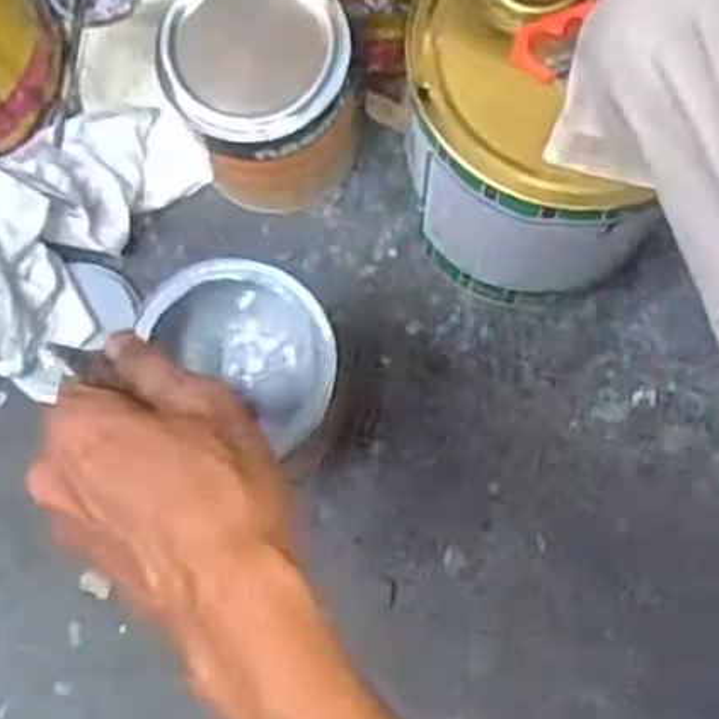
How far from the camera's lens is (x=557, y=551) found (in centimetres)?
64.6

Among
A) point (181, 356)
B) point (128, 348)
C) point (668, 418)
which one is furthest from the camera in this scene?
point (668, 418)

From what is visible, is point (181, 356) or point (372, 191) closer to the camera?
point (181, 356)

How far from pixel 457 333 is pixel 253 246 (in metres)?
0.14

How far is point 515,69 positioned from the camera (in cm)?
49.8

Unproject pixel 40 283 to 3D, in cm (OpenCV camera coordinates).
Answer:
(-19.6, -4.7, 64.8)

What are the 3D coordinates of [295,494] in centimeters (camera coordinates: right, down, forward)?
(-3.9, 8.2, 65.6)

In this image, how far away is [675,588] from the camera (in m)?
0.64

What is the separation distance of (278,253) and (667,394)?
260mm

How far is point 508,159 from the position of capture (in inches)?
19.42

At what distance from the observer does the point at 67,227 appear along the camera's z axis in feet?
2.21

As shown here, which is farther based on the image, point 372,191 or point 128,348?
point 372,191

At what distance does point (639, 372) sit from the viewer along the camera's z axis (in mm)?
663

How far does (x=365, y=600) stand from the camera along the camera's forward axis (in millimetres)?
641

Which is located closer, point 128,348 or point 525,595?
point 128,348

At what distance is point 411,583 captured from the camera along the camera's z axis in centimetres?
64.3

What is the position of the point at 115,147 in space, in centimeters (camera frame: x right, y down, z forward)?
(-16.1, -14.0, 68.9)

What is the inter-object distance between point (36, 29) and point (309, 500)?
34.8 cm

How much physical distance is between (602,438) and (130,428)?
37.2 centimetres

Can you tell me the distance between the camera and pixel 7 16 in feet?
2.10

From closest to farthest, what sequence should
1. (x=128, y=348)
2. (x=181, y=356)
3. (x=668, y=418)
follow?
(x=128, y=348)
(x=181, y=356)
(x=668, y=418)

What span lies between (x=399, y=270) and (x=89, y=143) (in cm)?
22.0

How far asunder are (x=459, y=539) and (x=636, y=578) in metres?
0.11
